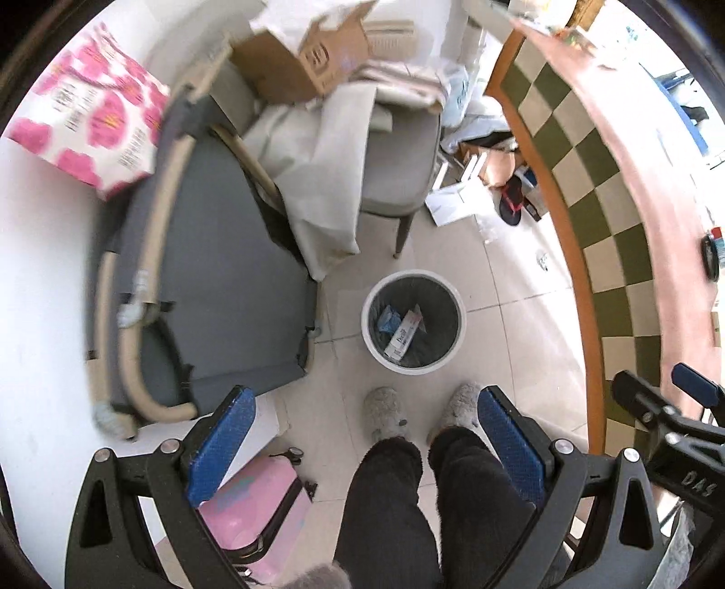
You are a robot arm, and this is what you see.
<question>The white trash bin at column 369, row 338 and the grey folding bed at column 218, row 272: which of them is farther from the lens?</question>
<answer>The white trash bin</answer>
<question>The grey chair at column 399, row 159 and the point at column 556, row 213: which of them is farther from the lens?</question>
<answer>The grey chair at column 399, row 159</answer>
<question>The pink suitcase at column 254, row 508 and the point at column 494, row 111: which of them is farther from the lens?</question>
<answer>The point at column 494, row 111</answer>
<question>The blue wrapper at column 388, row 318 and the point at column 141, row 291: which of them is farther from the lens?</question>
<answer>The blue wrapper at column 388, row 318</answer>
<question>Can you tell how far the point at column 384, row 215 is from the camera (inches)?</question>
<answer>21.2 inches</answer>
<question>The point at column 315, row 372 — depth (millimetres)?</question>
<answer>885 millimetres</answer>
